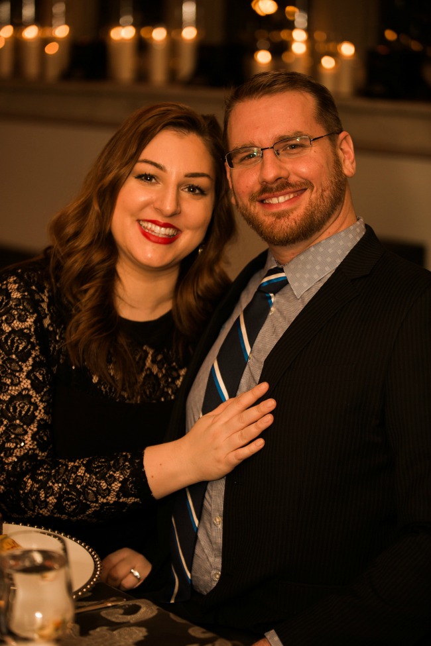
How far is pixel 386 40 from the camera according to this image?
3.33 meters

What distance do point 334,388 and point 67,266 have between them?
87cm

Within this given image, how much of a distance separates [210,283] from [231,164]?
0.44 m

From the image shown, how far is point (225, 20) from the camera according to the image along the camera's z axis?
3932 millimetres

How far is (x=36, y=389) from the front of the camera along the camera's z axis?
71.4 inches

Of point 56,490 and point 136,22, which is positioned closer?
point 56,490

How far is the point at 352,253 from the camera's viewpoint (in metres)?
1.65

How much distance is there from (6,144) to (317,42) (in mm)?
2143

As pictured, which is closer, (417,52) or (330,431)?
(330,431)

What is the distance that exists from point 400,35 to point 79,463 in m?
2.41

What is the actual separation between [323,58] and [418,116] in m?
0.64

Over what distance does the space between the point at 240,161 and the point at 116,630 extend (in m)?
1.09

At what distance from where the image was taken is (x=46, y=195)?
448 cm

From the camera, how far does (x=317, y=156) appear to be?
1.76 meters

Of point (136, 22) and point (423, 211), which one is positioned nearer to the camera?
point (423, 211)

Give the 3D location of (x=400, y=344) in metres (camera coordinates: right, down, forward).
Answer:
(0.35, 0.04, 1.46)

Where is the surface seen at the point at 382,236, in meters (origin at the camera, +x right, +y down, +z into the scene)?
(0.66, -0.34, 3.04)

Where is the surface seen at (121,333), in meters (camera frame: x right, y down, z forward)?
(-0.25, 0.03, 2.04)

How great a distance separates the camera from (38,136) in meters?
4.52

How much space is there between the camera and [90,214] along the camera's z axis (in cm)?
208

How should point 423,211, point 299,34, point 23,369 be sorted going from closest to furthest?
point 23,369
point 423,211
point 299,34

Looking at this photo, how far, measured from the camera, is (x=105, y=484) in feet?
5.73

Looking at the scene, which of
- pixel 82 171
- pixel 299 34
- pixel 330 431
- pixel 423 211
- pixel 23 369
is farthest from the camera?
pixel 82 171
